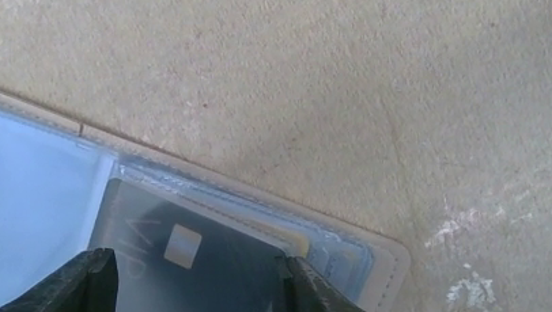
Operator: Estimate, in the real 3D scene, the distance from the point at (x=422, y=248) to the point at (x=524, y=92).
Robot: Just about 4.9 cm.
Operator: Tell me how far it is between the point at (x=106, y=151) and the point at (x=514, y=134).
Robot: My estimate is 11.1 cm.
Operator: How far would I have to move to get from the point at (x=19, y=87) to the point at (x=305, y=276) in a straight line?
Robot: 10.6 cm
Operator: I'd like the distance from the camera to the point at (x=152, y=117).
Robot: Somewhere near 16.8 cm.
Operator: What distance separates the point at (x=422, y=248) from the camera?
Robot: Somewhere near 16.7 cm.
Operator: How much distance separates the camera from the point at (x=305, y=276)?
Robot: Looks like 12.3 cm.
